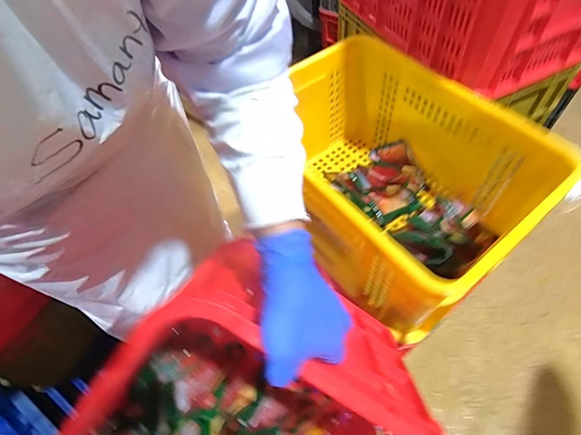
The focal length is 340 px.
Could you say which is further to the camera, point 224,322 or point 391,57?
point 391,57

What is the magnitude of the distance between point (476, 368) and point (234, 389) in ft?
2.90

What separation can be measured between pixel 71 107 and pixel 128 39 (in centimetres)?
5.3

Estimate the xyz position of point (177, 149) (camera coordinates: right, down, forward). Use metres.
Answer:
(-0.164, -0.097, 0.523)

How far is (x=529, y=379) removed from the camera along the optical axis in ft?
3.19

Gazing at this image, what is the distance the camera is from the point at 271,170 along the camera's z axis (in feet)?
0.94

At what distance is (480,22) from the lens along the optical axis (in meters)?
0.55

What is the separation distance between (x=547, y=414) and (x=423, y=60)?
1.08 metres

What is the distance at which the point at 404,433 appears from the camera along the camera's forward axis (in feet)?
0.94

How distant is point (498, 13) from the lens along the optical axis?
0.52 metres

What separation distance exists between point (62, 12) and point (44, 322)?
90.6cm

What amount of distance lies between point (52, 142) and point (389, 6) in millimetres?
752

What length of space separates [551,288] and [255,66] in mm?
1352

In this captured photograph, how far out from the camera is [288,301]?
261 millimetres

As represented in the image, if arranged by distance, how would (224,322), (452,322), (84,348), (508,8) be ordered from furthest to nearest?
1. (452,322)
2. (84,348)
3. (508,8)
4. (224,322)

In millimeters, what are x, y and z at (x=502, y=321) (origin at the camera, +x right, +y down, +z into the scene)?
(725, 358, 1056)

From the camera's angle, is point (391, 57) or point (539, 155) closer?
point (539, 155)

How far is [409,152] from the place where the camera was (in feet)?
2.50

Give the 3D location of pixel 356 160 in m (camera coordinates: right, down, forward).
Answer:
(0.176, -0.145, 0.884)

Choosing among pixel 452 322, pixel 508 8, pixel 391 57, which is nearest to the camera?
pixel 508 8

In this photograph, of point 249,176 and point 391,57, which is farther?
point 391,57

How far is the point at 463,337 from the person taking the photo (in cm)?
105.3

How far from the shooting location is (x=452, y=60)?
2.063 feet
